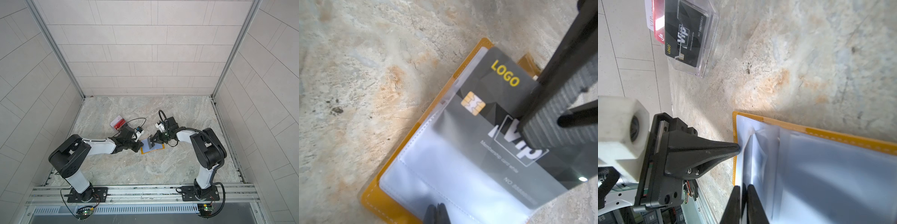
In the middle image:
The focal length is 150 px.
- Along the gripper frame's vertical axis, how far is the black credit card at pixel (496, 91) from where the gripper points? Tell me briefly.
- Jog 7 centimeters up.
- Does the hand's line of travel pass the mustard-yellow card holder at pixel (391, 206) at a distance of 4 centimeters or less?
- yep
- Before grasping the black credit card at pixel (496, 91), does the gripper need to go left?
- nope
